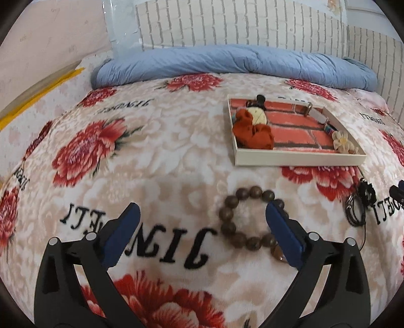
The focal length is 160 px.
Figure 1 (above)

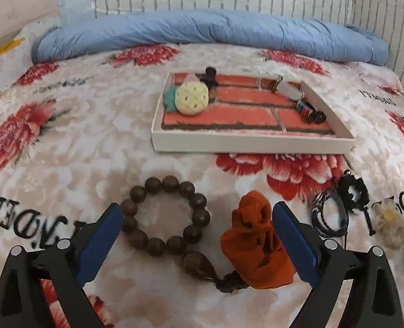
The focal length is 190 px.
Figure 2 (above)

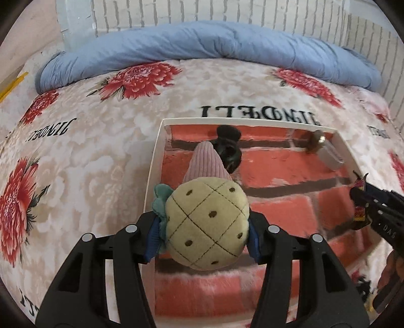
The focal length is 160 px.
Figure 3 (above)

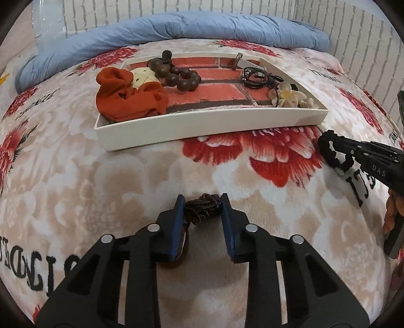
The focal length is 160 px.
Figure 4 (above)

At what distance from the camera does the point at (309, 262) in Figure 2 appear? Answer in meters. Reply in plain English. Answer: The point at (309, 262) in Figure 2 has a depth from the camera of 0.066 meters.
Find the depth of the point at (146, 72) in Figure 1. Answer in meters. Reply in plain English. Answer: The camera's distance to the point at (146, 72) in Figure 1 comes out to 0.707 meters.
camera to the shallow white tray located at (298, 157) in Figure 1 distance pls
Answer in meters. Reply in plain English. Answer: From the lens, the shallow white tray located at (298, 157) in Figure 1 is about 0.229 meters away.
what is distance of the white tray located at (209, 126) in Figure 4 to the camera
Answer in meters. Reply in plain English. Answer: As far as I can tell, the white tray located at (209, 126) in Figure 4 is 0.159 meters from the camera.
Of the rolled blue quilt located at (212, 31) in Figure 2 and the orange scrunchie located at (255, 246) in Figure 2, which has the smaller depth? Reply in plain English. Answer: Out of the rolled blue quilt located at (212, 31) in Figure 2 and the orange scrunchie located at (255, 246) in Figure 2, closest to the camera is the orange scrunchie.
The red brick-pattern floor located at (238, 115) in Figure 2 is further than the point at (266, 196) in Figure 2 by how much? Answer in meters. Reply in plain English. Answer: Relative to the point at (266, 196) in Figure 2, the red brick-pattern floor located at (238, 115) in Figure 2 is further back by 0.105 meters.
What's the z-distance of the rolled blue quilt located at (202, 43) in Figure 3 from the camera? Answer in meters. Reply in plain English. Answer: The rolled blue quilt located at (202, 43) in Figure 3 has a depth from the camera of 0.437 meters.
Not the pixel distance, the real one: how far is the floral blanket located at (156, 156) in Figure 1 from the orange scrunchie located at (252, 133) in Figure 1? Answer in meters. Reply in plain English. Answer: The straight-line distance between the floral blanket located at (156, 156) in Figure 1 and the orange scrunchie located at (252, 133) in Figure 1 is 0.179 meters.
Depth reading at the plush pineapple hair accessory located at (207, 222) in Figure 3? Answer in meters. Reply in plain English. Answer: The camera is separated from the plush pineapple hair accessory located at (207, 222) in Figure 3 by 0.080 meters.
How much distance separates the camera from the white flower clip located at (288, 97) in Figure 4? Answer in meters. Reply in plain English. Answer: Looking through the camera, the white flower clip located at (288, 97) in Figure 4 is about 0.206 meters away.
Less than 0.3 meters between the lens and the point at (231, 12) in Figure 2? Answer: no
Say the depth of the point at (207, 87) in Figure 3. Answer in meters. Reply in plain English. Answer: As far as I can tell, the point at (207, 87) in Figure 3 is 0.338 meters from the camera.
